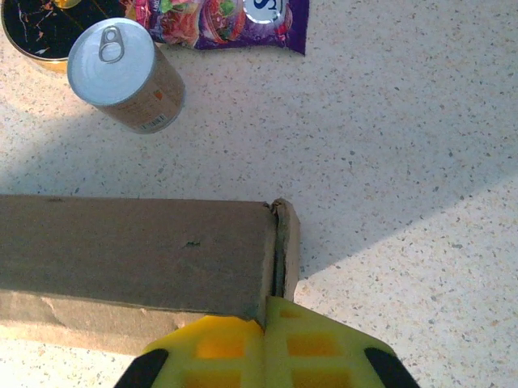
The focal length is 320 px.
Operator: Drag the cardboard located at 101,274 horizontally toward the nearest side edge of the frame. Which of its sides is at the front, right or left?
1: left
2: right
Robot: 1
Operator: If the cardboard located at 101,274 were shoved to the right across the picture, would it head toward the middle or the edge?
1: the middle
2: the edge
Robot: 1
